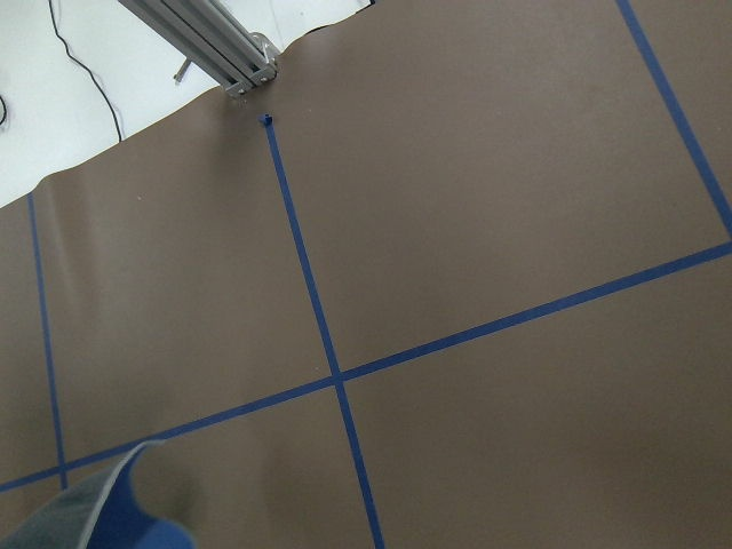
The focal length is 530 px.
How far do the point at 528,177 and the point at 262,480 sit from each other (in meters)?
0.424

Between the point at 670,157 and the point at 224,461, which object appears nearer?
the point at 670,157

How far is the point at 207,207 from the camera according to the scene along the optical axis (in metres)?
0.660

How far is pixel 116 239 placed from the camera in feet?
2.317

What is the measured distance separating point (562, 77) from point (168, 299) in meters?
0.514

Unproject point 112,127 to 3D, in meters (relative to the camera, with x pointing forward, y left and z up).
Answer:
(0.878, 0.423, 0.241)

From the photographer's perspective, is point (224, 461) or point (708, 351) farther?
point (224, 461)

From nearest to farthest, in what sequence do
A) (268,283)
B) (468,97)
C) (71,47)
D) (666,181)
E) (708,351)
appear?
(708,351)
(666,181)
(468,97)
(268,283)
(71,47)

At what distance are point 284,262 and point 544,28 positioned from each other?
0.373 meters

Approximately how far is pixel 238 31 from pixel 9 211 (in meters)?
0.484

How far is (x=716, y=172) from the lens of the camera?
466 millimetres

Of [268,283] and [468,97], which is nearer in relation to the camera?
[468,97]

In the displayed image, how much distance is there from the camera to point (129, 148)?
72.3 centimetres

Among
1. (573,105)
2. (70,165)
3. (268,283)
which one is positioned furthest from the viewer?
(70,165)

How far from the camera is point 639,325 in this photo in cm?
46.8

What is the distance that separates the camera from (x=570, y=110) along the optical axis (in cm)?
52.1

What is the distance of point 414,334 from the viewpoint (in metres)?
0.540

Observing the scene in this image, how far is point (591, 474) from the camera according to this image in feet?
1.520

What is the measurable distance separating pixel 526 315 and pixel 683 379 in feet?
0.456

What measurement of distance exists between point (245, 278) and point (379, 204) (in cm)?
18.2

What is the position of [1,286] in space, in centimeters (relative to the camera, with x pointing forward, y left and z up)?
(77.1, 53.5, -2.0)

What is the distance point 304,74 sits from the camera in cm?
63.9

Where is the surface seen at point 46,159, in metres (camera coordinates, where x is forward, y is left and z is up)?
(0.921, 0.560, 0.198)
